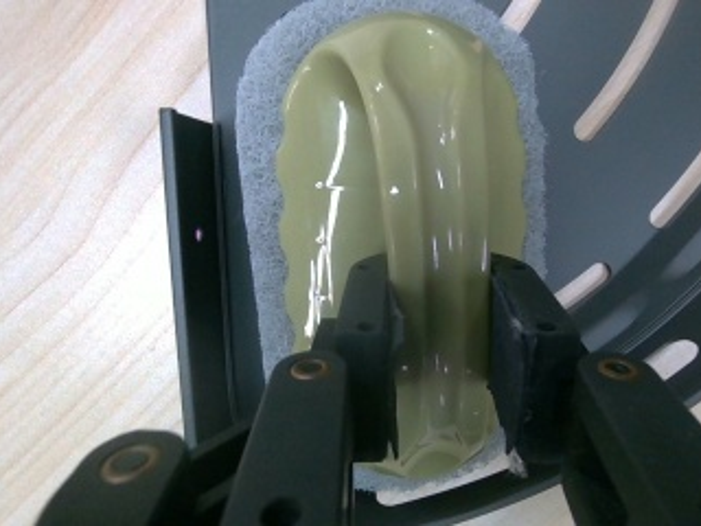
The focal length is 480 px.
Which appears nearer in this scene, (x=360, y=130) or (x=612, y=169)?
(x=360, y=130)

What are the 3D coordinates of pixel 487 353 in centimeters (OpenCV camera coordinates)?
(2.8, 1.9, 9.5)

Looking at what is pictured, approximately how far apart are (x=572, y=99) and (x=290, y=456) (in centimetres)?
14.3

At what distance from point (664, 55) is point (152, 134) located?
0.17m

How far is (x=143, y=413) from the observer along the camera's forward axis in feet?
0.57

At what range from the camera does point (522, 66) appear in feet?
0.46

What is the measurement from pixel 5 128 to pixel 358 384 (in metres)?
0.15

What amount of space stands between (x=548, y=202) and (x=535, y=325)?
93 mm

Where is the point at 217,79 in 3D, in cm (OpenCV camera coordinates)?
(-4.1, -5.7, 15.1)

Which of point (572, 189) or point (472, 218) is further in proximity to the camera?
point (572, 189)

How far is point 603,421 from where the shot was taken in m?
0.06

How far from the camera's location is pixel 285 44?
0.404 feet

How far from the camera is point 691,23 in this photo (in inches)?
5.57

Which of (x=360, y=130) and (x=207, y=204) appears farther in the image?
(x=207, y=204)

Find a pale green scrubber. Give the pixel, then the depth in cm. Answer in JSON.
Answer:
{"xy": [410, 174], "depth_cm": 8.8}

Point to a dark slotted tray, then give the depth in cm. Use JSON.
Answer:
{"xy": [684, 121], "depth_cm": 14.7}

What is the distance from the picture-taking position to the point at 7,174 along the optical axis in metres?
0.16

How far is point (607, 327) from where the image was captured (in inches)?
6.31

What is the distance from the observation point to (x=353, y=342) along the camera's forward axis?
0.07m
